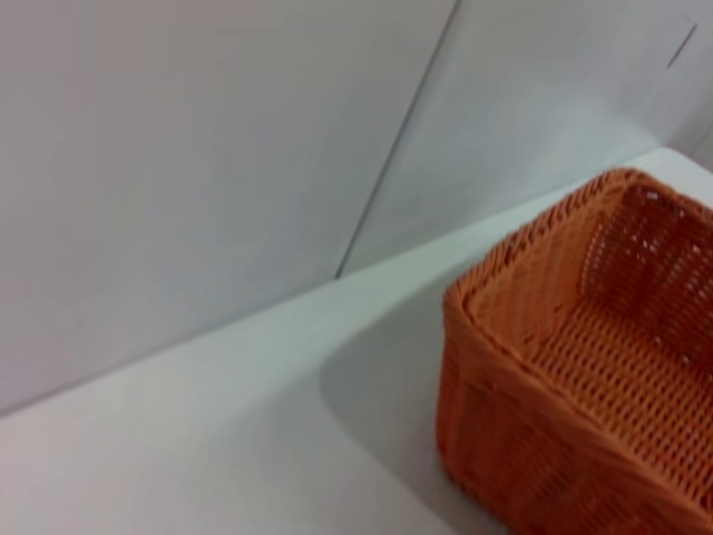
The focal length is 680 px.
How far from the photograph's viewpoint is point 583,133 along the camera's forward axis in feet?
1.891

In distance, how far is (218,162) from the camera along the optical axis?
10.95 inches

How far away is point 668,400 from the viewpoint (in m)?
0.427

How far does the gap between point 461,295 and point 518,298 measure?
4.00 inches

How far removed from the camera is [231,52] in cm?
24.5

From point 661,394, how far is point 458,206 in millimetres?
182

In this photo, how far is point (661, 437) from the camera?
0.406 metres

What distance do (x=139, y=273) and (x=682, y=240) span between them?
0.360m

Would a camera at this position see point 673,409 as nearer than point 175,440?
No

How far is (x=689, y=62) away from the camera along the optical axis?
0.655 m

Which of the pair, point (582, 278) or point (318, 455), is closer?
point (318, 455)

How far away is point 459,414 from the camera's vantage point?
0.304m

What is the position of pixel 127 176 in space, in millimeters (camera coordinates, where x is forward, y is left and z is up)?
(250, 81, 34)

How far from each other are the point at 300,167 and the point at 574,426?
0.541 ft

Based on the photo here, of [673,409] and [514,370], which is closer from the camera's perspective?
[514,370]

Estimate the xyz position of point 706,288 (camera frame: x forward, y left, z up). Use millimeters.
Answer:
(460, -240, -12)

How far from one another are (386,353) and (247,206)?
13.0cm

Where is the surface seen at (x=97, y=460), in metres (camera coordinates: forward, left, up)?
(0.286, 0.105, -0.080)

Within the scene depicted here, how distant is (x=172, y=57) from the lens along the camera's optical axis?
0.228m

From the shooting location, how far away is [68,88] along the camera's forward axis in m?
0.210

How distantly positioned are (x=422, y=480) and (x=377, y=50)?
20.4cm
